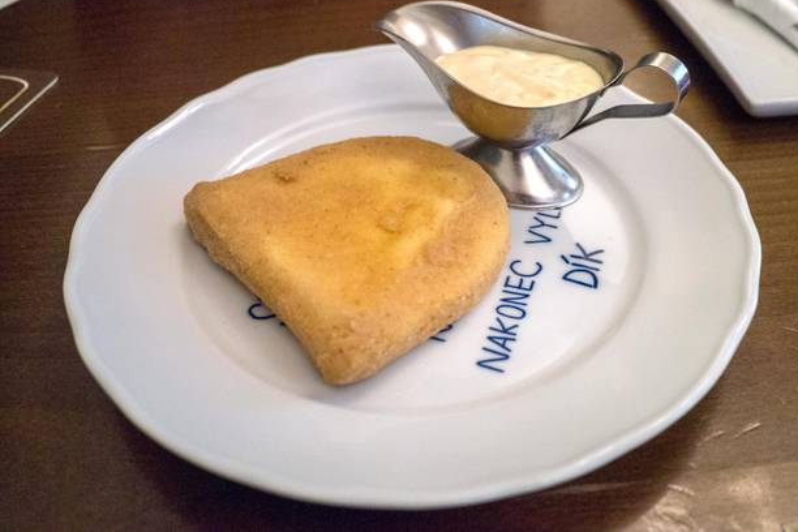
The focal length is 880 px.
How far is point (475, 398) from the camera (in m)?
0.287
